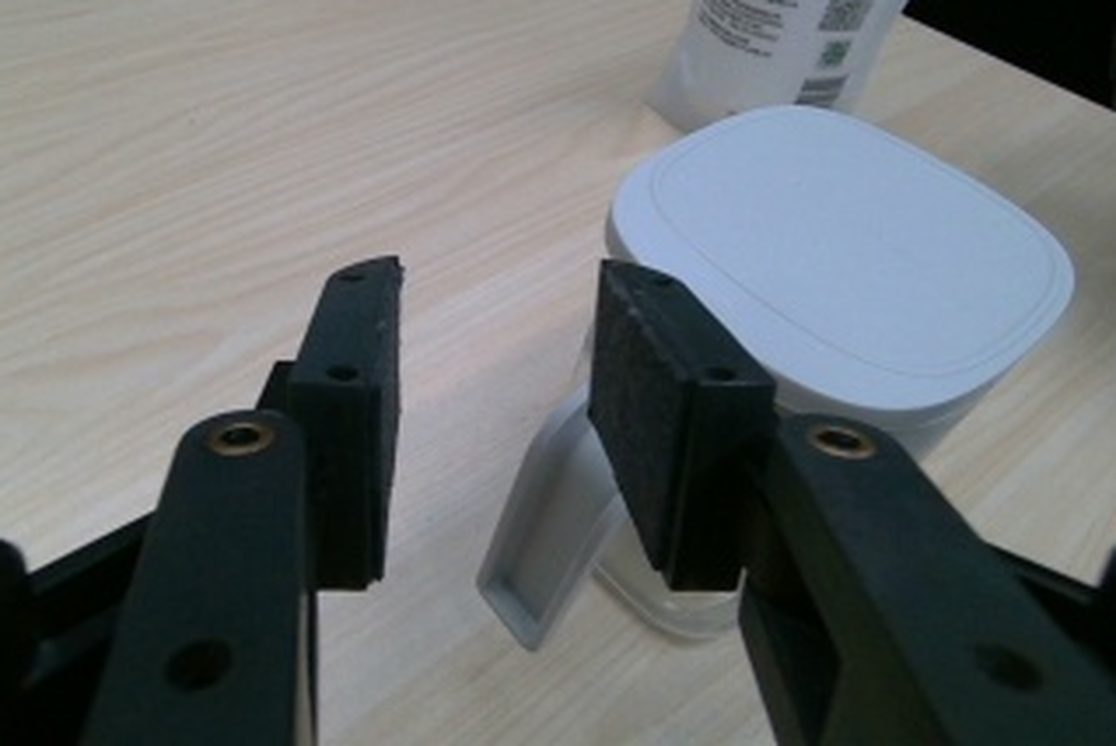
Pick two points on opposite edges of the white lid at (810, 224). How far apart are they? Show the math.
Physical span ≈ 7.3 cm
Edges: (703, 130), (990, 382)
Span in pixels = √((990 − 703)² + (382 − 130)²) = 382 px
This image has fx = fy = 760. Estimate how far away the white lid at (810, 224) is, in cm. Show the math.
Depth = focal length × physical span / span in pixels = 760 × 7.3 / 382 = 14.5 cm
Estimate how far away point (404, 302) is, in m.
0.280
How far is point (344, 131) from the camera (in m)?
0.351
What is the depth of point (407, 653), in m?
0.196
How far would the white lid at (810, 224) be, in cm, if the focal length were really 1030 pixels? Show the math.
Depth = focal length × physical span / span in pixels = 1030 × 7.3 / 382 = 19.7 cm
